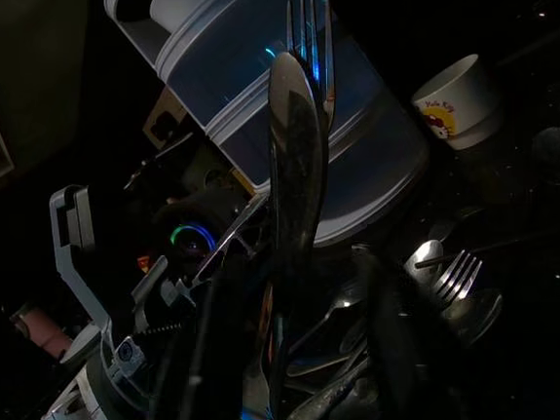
the spot at pixel (351, 225) distance from lens:
48.9cm
the spot at pixel (500, 113) camera distance:
43.3cm
depth reading for the spot at pixel (323, 305):
39.6cm
the spot at pixel (345, 152) depth (from camera):
46.0cm
the spot at pixel (223, 275) depth:
9.2cm
the spot at pixel (439, 204) range from camera:
40.1cm
depth to the spot at pixel (199, 279):
16.3cm
